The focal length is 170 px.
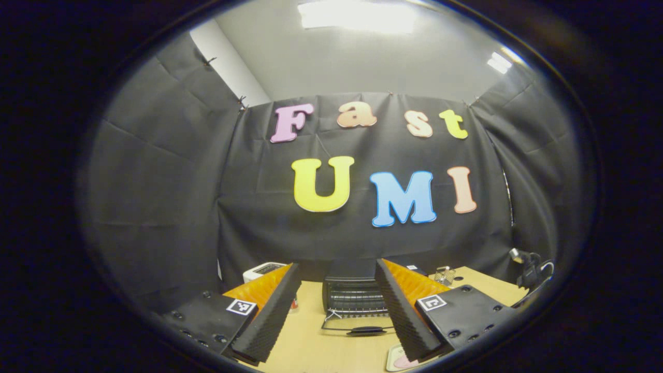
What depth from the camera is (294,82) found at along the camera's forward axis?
2.291 m

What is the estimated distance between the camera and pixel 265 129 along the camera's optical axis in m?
1.108

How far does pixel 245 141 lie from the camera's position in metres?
1.080

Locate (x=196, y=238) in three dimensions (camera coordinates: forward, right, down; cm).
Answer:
(65.7, -75.0, 30.6)

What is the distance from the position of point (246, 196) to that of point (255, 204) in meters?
0.088

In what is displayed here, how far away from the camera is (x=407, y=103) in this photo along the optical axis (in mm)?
1027

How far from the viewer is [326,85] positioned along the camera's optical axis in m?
2.341

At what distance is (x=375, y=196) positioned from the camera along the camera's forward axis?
860 millimetres

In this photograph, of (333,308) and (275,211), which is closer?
(333,308)

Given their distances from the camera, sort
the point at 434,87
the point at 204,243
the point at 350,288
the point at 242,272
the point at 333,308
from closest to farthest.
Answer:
1. the point at 333,308
2. the point at 350,288
3. the point at 204,243
4. the point at 242,272
5. the point at 434,87

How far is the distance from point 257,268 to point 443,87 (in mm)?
3469

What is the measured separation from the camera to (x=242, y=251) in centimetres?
84.0

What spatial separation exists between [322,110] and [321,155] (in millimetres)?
463

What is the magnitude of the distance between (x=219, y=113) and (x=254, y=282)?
1.388 metres

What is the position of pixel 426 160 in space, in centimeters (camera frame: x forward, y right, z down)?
(88.4, 58.1, -20.1)

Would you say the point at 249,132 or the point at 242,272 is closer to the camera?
the point at 242,272

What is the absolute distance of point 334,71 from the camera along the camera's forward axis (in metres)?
2.037

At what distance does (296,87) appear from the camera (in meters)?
2.416

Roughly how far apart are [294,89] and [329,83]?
25.97 inches

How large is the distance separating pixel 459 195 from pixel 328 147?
2.899ft

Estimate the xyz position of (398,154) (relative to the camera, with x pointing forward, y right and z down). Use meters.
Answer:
(0.917, 0.401, -0.239)

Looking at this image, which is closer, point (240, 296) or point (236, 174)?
point (240, 296)

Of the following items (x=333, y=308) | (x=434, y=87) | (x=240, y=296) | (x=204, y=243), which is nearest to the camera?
(x=240, y=296)
